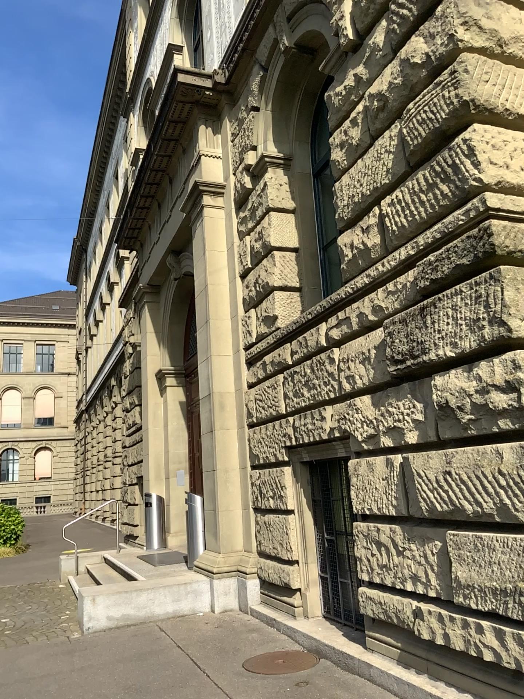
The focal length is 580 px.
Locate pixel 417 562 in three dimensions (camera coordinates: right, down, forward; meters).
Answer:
(1.08, 1.51, 4.01)

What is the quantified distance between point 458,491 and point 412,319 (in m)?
1.22

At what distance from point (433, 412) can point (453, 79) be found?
7.45 ft

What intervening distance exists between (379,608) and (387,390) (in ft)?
5.44

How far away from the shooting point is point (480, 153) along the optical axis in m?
3.77

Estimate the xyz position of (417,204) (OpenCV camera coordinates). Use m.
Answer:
(1.15, -1.01, 4.28)

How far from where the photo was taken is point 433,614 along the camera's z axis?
3.85m

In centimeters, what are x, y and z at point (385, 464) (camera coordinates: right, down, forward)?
(95, 94, 447)

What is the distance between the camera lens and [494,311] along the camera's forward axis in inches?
136

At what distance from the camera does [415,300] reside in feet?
13.7

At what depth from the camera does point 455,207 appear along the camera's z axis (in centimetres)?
394

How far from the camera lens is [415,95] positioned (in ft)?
14.0

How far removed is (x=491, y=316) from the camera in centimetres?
348

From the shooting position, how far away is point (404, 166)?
447 cm

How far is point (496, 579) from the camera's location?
3.29 metres
